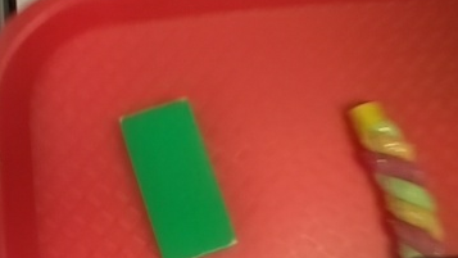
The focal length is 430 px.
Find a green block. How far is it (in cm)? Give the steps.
Location: (189, 217)
Endpoints: (152, 108), (201, 254)
Apparent size = √((201 - 152)² + (254 - 108)²) = 154 px
Actual size ≈ 5.8 cm
Depth = focal length × actual size / apparent size = 430 × 5.8 / 154 = 16.2 cm
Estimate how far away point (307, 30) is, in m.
0.190
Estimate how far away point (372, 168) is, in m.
0.176
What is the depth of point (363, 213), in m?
0.175
